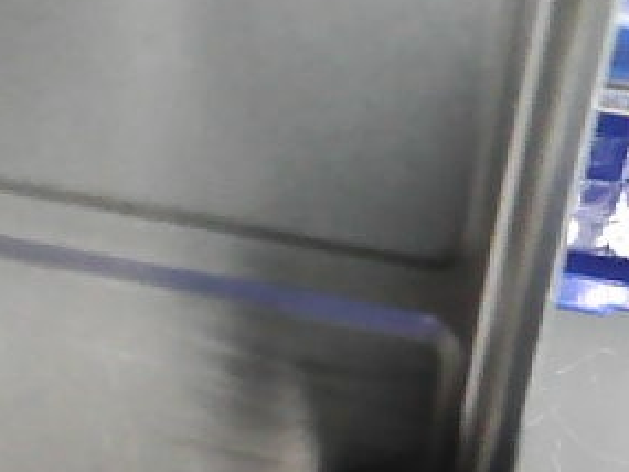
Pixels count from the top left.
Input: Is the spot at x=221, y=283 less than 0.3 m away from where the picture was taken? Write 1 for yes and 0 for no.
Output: 1
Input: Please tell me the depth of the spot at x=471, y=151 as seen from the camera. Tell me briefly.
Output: 0.108 m, roughly.
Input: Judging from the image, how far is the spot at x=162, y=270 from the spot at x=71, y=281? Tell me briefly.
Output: 0.011 m or so.
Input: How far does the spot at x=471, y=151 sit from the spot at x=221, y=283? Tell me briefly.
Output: Just about 0.031 m.
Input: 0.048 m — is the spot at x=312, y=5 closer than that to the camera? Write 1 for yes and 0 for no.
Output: 0
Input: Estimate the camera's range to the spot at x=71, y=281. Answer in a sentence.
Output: Its depth is about 0.123 m.
